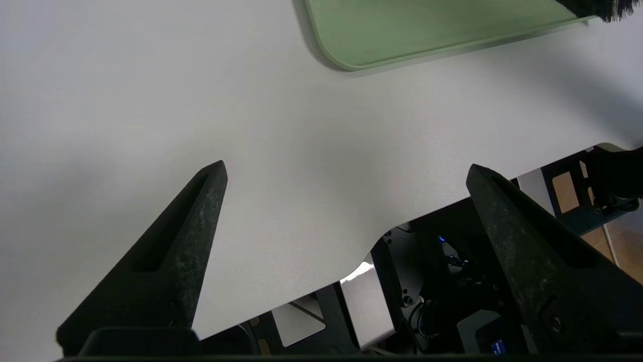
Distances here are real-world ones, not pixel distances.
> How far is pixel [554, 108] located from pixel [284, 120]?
0.313m
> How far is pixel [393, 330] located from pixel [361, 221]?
0.198m
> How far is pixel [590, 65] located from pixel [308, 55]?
0.354m
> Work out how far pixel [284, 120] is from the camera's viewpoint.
0.266m
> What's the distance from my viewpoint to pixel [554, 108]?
0.364m
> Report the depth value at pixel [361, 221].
0.283m
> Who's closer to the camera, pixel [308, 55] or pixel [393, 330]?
pixel [308, 55]
